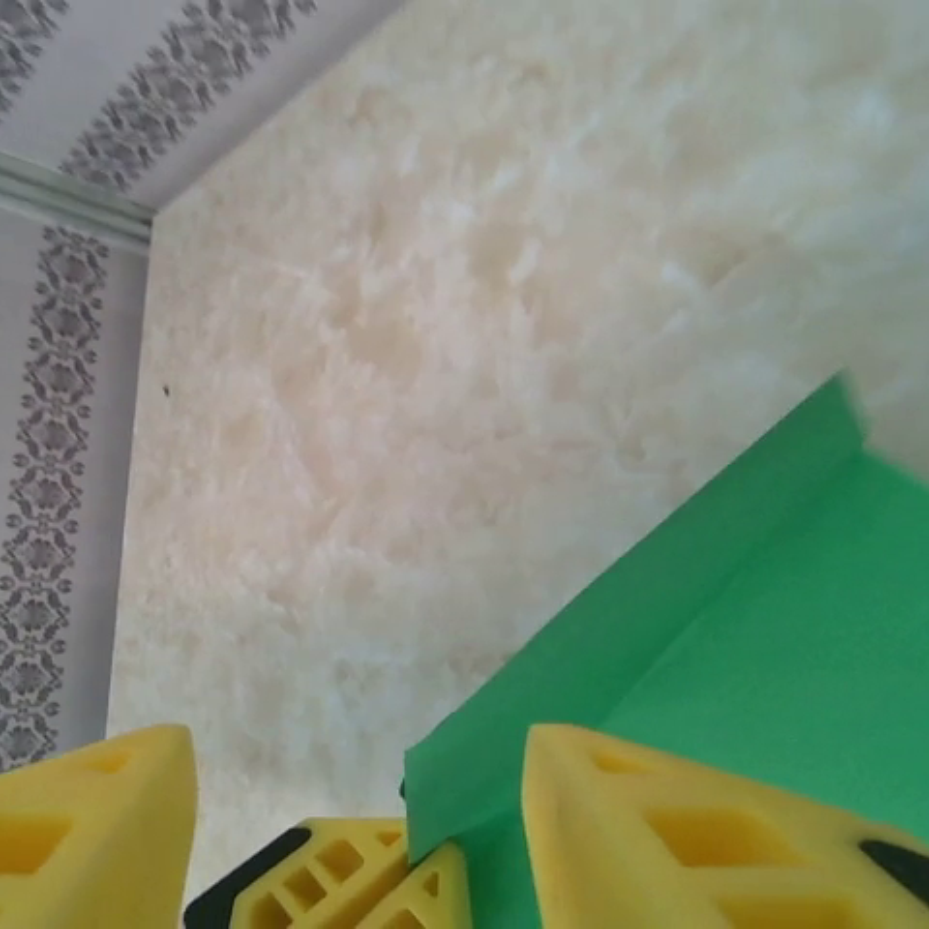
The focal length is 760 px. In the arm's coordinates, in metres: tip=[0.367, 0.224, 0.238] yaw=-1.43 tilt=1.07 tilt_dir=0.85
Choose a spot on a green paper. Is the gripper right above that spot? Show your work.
Green paper: pixel (784, 633)
Spot straight below the gripper: (889, 717)
Gap right in the picture: about -0.024 m
Gap up in the picture: about 0.026 m
Picture right, in the arm's axes = (cos(yaw), sin(yaw)) = (cos(-1.43), sin(-1.43)) = (0.140, -0.990)
Picture up, in the arm's axes = (-sin(yaw), cos(yaw)) = (0.990, 0.140)
Move = gap right * picture right + gap up * picture up = -0.024 * (0.140, -0.990) + 0.026 * (0.990, 0.140) = (0.022, 0.027) m
New position = tip + move = (0.367, 0.224) + (0.022, 0.027) = (0.389, 0.251) m
Distance to move = sqrt(0.022^2 + 0.027^2) = 0.035 m
Lined up (within 0.02 m)? 0.035 >= 0.02, so no
